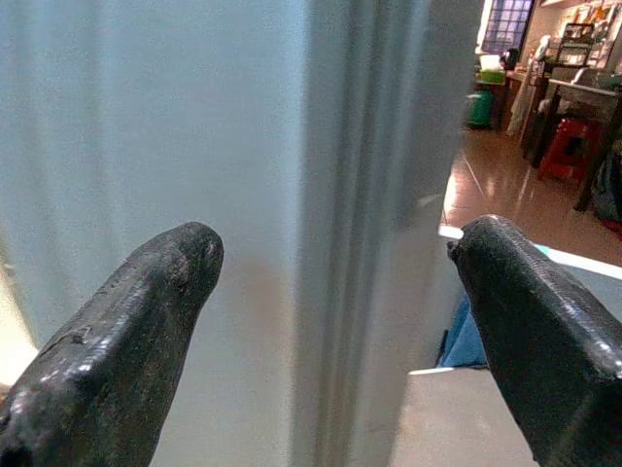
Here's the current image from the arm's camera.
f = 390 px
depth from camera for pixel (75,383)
0.055 m.
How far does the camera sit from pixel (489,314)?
0.085 m.
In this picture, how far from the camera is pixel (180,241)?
0.071 m.
